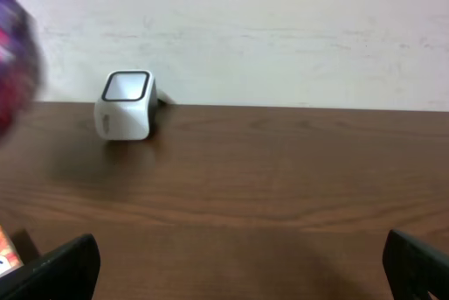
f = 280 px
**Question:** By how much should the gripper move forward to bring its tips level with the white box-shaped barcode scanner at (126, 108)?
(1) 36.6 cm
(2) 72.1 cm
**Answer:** 1

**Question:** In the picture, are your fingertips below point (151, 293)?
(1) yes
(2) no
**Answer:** 2

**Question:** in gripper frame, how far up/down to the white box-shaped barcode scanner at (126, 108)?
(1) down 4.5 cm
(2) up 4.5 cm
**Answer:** 1

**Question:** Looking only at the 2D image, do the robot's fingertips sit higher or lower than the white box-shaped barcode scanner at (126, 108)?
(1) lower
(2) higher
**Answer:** 1

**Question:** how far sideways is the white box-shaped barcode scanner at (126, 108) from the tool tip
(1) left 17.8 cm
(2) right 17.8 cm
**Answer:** 1

